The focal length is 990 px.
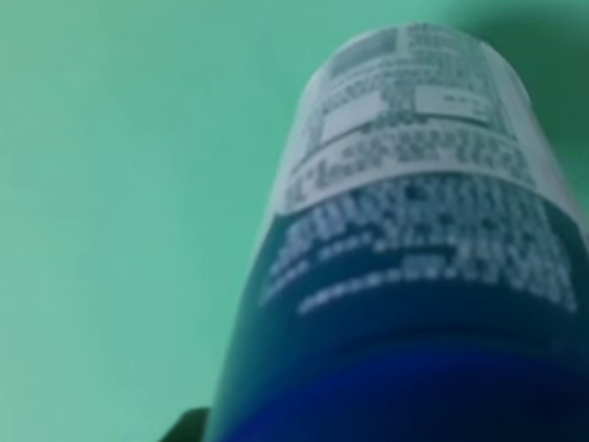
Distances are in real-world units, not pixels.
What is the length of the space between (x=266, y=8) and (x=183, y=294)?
9.1 centimetres

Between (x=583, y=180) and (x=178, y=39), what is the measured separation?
123 mm

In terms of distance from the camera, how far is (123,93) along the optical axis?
0.29 meters

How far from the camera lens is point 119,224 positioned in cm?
30.0

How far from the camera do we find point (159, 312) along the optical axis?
30.9 centimetres

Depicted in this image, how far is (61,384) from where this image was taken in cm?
31.9

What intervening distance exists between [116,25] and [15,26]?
0.03m

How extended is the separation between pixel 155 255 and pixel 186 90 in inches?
2.04

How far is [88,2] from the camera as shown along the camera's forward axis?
0.28 meters

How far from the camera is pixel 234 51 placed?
280mm

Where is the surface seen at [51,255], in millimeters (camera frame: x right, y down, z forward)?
(-72, 10, 304)

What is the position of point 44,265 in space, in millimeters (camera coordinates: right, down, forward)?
(-74, 13, 306)

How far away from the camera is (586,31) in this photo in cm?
27.2

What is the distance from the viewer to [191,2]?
27.6 cm

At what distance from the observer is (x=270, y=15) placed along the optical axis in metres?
0.28

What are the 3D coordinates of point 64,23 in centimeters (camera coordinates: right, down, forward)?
(-6.3, -5.4, 28.0)

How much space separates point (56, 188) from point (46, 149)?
0.01 m
